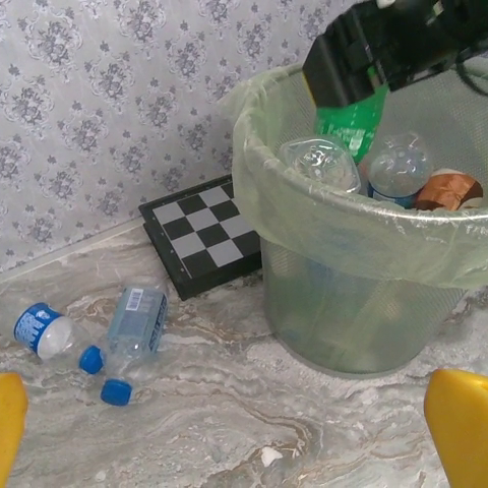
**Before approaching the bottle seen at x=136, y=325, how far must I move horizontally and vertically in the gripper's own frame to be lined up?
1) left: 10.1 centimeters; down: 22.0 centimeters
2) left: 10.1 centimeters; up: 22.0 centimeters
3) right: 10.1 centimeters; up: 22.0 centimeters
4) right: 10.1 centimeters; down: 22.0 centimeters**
1

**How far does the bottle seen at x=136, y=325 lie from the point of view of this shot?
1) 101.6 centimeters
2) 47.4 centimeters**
2

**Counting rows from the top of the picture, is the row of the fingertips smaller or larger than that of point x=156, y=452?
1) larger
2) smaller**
2

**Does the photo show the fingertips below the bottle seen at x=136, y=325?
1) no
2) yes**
2

